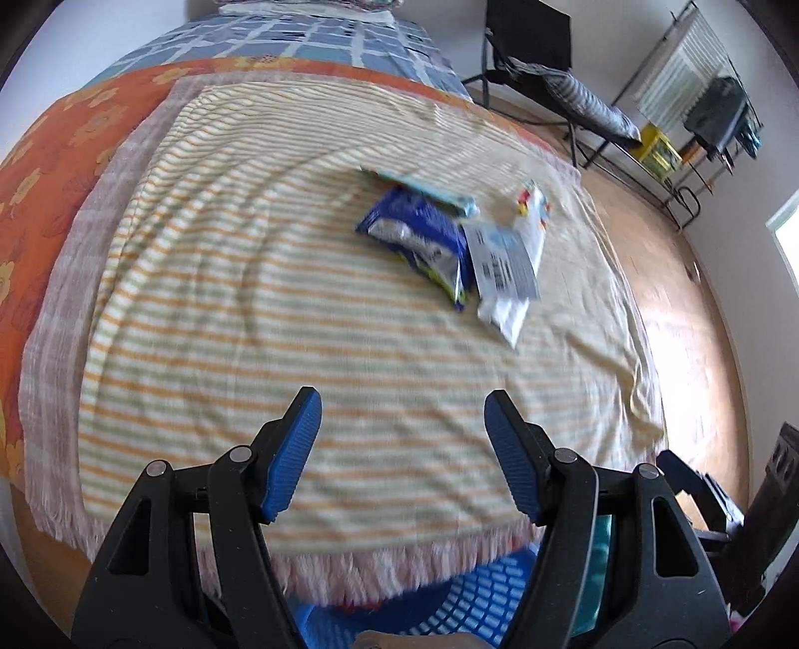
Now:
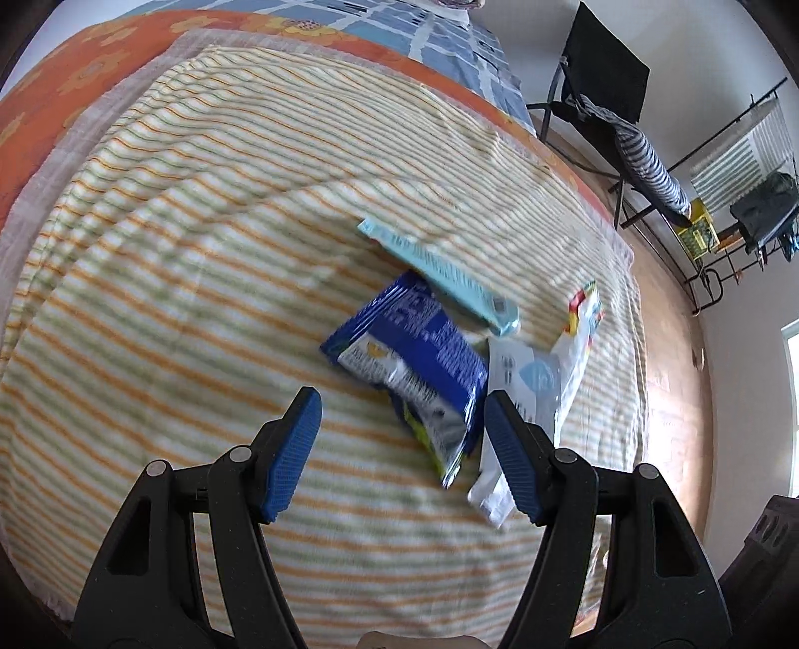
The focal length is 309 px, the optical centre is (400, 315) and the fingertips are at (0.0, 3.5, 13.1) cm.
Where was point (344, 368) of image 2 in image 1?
[373, 237]
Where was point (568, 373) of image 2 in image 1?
[529, 239]
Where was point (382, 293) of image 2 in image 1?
[384, 198]
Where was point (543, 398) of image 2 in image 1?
[512, 251]
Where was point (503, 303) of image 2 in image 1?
[463, 198]
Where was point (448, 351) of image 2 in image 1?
[432, 219]
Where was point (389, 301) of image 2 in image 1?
[389, 201]
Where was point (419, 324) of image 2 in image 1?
[411, 208]
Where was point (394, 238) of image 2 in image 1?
[382, 174]
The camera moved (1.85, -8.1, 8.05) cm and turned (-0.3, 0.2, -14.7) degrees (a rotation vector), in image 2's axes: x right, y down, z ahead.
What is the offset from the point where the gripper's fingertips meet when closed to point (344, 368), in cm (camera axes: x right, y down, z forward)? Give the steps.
Same point in image 1: (373, 237)
Lens distortion: small
With the camera's turn undone = (373, 237) rotated by (0.3, -0.2, 14.7) degrees = (393, 231)
Disparity in y = 231 - 368 = -137 px
Pixels from centre = 231 - 315 = -84 px
Depth = (focal length × move down - pixels from centre × move ahead) / disparity = (309 × (-8.1) - (-84) × 8.05) / (-137) = (-2502.9 - (-676.2)) / (-137) = -1826.7 / (-137) = 13.3 cm
Right of the camera = (x - centre x) × depth / focal length = (344 - 400) × 13.3 / 309 = -2.4 cm
Down from the camera = (y - centre y) × depth / focal length = (368 - 315) × 13.3 / 309 = 2.3 cm
Offset = (right, down, depth) - fingertips = (-2.4, 2.3, 13.3) - (0.0, 3.5, 13.1) = (-2.4, -1.2, 0.2) cm
Is that point where the fingertips would close? maybe
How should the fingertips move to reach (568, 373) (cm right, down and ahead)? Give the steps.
Same point in image 1: (529, 239)
Lens distortion: too large to triangulate
Depth ≈ 18.8 cm
Right of the camera ≈ 11.6 cm
Down from the camera ≈ 4.0 cm
Offset = (right, down, depth) - fingertips = (11.6, 4.0, 18.8) - (0.0, 3.5, 13.1) = (11.6, 0.5, 5.7) cm
Is that point where the fingertips would close? no
